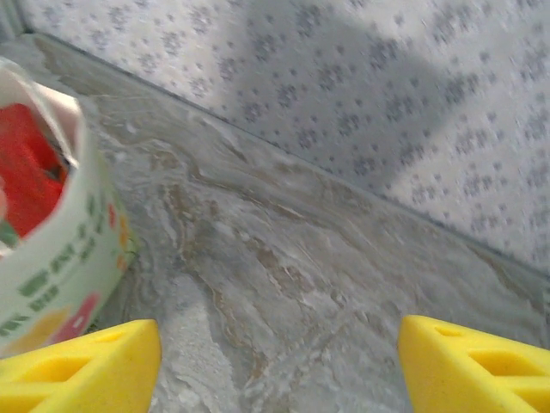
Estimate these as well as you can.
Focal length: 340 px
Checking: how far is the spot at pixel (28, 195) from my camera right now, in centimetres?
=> 24.8 cm
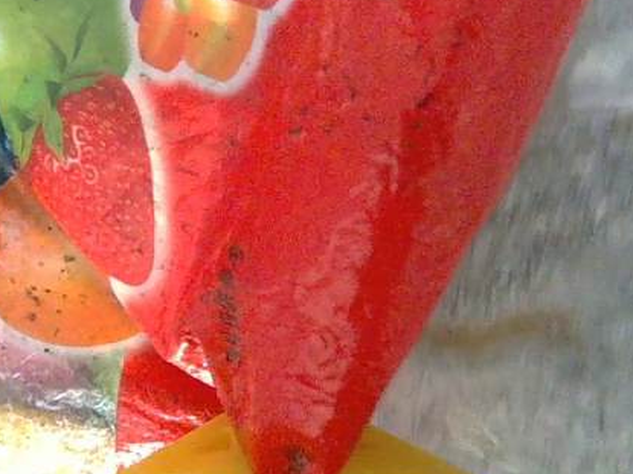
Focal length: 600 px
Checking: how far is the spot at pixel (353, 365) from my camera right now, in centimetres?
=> 6.7 cm
